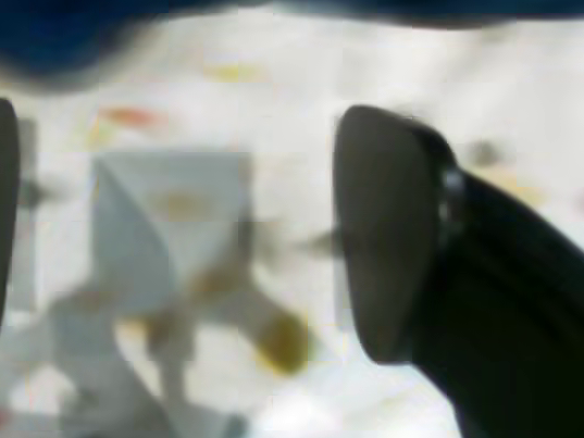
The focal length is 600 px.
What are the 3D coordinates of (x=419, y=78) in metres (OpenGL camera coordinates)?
(0.022, 0.025, -0.113)

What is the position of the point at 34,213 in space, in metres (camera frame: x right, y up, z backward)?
(-0.055, 0.001, -0.119)

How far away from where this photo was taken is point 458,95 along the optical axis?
0.114 m

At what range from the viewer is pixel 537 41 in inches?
4.41

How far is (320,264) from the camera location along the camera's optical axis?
11.9 cm

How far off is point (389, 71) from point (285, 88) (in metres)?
0.019

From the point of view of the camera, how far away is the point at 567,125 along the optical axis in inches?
4.49

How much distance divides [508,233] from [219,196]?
0.190 feet

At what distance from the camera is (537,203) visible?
11.6 cm

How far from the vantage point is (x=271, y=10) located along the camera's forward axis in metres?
0.111

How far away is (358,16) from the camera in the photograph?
0.111 m

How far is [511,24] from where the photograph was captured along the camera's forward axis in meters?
0.111

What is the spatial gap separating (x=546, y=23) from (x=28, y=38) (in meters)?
0.095

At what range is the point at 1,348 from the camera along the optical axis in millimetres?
124

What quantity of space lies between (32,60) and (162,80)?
27 millimetres

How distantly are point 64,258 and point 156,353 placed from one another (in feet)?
0.092

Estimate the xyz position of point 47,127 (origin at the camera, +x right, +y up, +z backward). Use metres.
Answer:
(-0.051, 0.019, -0.116)

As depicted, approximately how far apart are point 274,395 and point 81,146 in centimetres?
6.4
